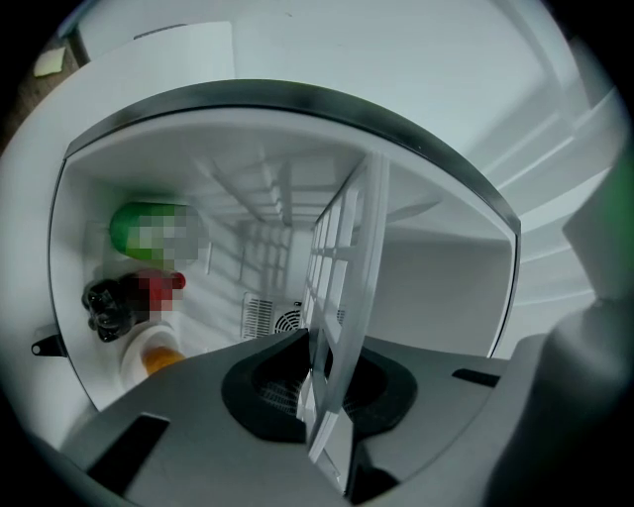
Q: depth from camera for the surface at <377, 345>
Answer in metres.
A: I'd estimate 0.07 m.
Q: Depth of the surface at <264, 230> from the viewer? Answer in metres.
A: That's 0.24 m.
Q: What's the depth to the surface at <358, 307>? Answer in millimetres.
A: It's about 55 mm away.
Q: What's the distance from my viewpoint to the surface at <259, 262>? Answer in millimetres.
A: The camera is 248 mm from the surface at <259, 262>.
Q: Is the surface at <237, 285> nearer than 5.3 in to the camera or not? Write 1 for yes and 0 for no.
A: 0
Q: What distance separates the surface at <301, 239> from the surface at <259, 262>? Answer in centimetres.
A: That's roughly 8 cm.
